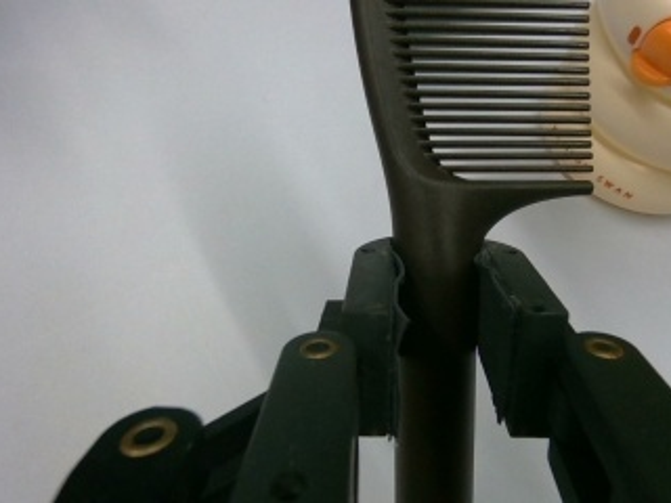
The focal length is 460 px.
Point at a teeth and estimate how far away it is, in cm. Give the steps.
Pixel: (491, 57)
Edges: (405, 89), (588, 89)
Apparent span = 588 - 405 = 183 px
Real span ≈ 3.6 cm
Depth = focal length * real span / apparent span = 460 * 3.6 / 183 = 9.0 cm
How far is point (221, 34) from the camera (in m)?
0.259
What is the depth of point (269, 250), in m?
0.205
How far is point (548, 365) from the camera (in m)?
0.073
